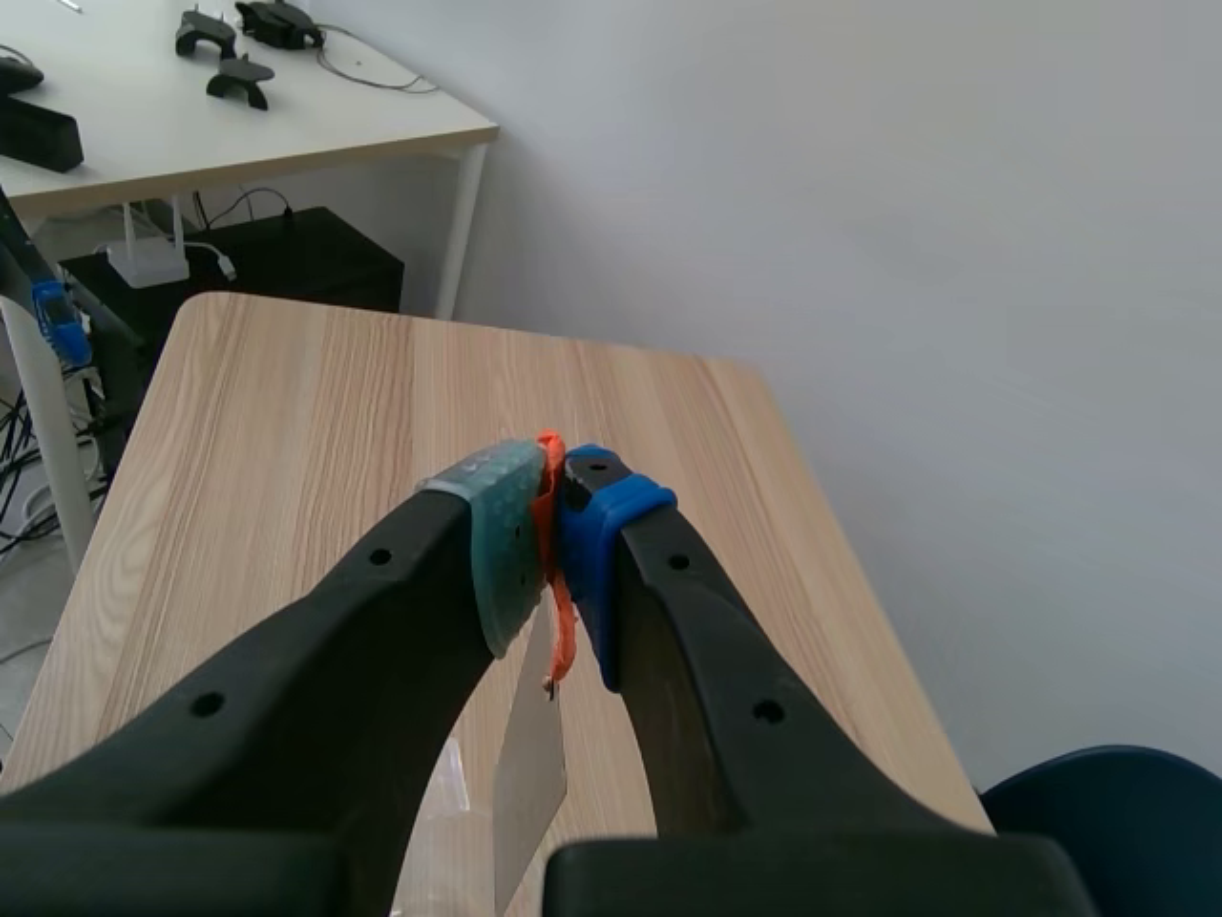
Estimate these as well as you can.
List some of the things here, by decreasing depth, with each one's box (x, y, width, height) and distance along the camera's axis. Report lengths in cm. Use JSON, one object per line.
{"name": "black box", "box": [61, 208, 344, 266], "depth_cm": 121.5}
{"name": "white router", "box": [107, 195, 82, 93], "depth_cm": 106.4}
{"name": "black plastic bracket", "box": [206, 55, 69, 56], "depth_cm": 96.2}
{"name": "white desk", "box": [0, 0, 498, 567], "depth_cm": 86.5}

